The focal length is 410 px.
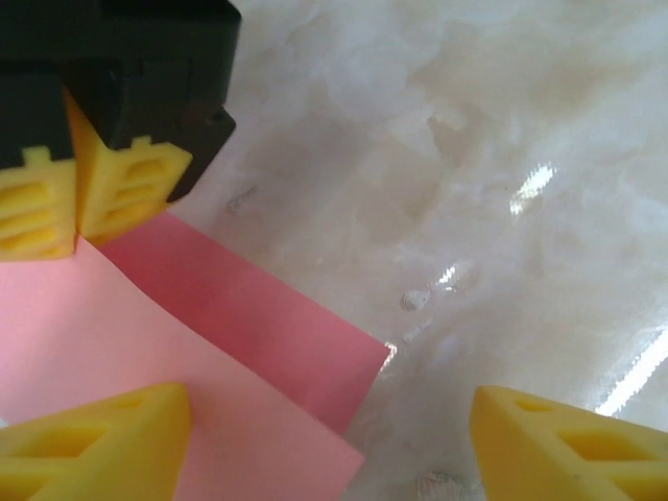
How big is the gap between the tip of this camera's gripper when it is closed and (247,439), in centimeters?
2.2

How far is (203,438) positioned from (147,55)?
82 mm

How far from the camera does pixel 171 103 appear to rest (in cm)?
7.1

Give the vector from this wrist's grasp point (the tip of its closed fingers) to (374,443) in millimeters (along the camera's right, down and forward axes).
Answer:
(14, 24, 32)

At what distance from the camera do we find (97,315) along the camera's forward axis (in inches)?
4.10

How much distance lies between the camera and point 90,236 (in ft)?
0.348

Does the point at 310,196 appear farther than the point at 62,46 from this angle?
Yes

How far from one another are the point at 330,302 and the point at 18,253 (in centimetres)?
8.5

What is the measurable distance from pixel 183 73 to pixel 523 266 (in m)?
0.106

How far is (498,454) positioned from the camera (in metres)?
0.080

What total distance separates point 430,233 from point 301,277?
4.5 centimetres

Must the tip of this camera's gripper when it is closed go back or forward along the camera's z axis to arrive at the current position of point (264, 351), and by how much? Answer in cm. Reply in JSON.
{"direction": "forward", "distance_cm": 4.4}

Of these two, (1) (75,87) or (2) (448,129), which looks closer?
(1) (75,87)

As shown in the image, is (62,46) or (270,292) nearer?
(62,46)

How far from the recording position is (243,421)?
0.317 feet

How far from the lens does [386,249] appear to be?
0.440ft

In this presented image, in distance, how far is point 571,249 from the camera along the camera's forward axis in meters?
0.122

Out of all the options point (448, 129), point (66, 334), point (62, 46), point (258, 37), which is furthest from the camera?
point (258, 37)

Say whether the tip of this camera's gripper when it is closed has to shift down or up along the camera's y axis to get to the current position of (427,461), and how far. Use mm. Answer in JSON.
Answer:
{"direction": "down", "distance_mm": 28}

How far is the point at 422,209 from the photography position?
0.133 metres

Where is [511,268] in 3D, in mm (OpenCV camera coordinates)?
(56, 4, 125)

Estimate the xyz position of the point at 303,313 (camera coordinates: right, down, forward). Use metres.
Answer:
(-0.008, 0.020, 0.137)

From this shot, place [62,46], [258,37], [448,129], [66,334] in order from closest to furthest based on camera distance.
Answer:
[62,46] < [66,334] < [448,129] < [258,37]

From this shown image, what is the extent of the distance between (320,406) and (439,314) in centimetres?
4.7

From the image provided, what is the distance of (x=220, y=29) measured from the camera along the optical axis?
0.213 ft

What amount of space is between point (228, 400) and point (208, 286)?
5.7cm

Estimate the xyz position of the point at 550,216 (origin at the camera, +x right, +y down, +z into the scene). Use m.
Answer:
(0.068, -0.011, 0.124)
